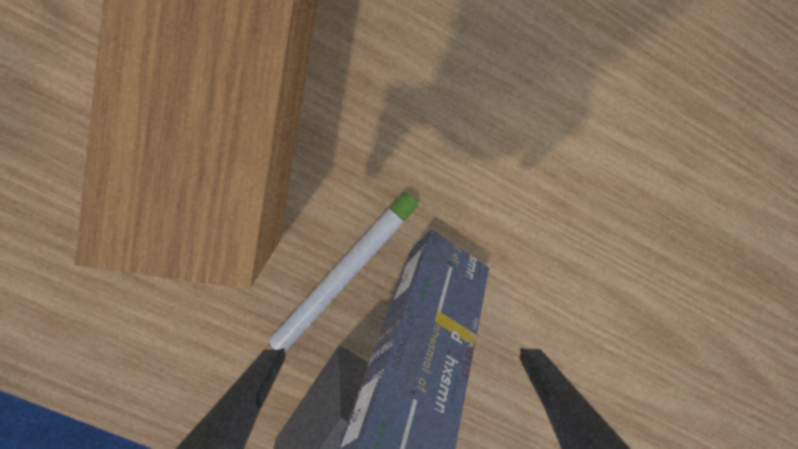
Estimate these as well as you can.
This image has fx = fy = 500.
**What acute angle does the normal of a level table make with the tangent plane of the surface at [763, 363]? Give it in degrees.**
90

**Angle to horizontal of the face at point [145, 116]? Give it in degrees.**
0

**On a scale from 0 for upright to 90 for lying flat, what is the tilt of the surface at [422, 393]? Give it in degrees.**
40

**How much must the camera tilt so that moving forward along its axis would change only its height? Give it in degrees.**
11

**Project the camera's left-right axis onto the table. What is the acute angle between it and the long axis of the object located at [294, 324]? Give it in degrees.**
47

